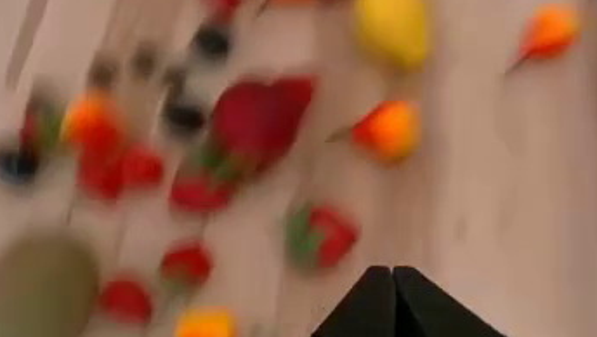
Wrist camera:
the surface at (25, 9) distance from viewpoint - 15.3 inches.
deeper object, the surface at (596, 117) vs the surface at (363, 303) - The surface at (596, 117).
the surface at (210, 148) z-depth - 12.0 inches.
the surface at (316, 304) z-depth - 11.4 inches.
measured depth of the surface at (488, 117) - 13.1 inches.
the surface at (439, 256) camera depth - 11.7 inches.
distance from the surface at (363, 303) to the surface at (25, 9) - 14.8 inches.
